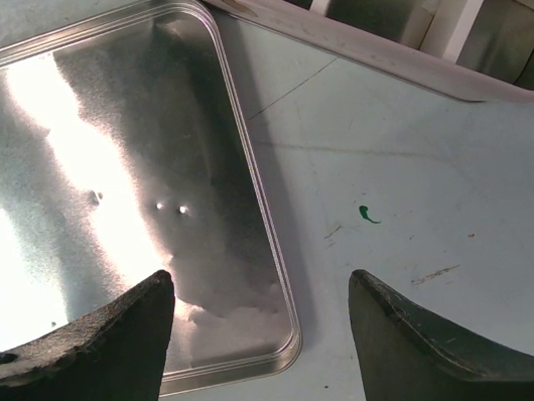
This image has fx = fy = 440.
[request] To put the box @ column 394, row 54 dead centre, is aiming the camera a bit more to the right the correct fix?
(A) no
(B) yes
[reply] B
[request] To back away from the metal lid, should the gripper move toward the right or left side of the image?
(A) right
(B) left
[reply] A
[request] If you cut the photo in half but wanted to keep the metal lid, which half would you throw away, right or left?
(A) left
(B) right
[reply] B
